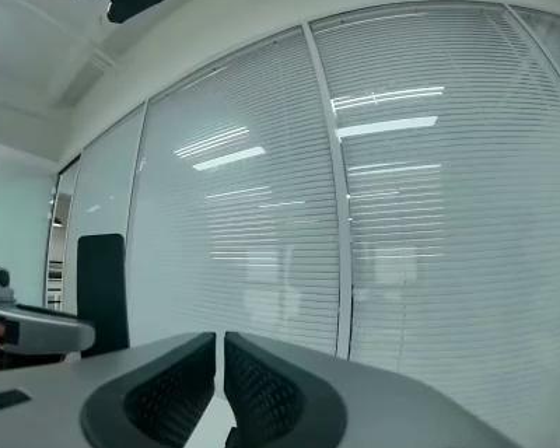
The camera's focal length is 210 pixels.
<question>Please report the distance between the lens and the spot at pixel (276,261).</question>
<answer>roughly 0.725 m</answer>
<question>Who's farther from the camera here, the spot at pixel (200,70) or the spot at pixel (154,283)?</question>
<answer>the spot at pixel (200,70)</answer>
<question>I want to know how far the spot at pixel (396,136) is from the camera.</question>
<answer>roughly 0.666 m</answer>
<question>Camera-to-spot at pixel (171,126) range?</question>
<answer>roughly 1.031 m</answer>
<question>What distance separates the spot at pixel (282,339) from the camera?</question>
<answer>roughly 0.667 m</answer>
<question>What's the length of the vector from the spot at pixel (396,136) to the spot at pixel (276,261)?</question>
<answer>roughly 0.579 m</answer>
<question>What depth does the camera see the spot at pixel (317,247) at?</question>
<answer>roughly 0.694 m</answer>
